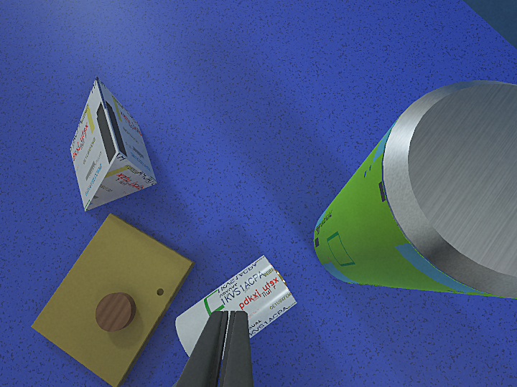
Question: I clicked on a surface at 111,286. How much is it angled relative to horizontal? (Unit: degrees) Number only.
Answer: 0

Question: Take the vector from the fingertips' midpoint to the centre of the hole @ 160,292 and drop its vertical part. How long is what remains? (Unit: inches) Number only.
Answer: 2

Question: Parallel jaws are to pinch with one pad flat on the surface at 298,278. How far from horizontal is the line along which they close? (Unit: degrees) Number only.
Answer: 90

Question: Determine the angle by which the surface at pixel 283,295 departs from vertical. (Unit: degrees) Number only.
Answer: 60

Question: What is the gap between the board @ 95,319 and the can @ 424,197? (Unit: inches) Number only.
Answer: 3

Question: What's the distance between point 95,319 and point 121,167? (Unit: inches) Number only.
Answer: 4

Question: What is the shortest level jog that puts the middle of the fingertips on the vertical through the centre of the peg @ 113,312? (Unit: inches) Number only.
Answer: 3

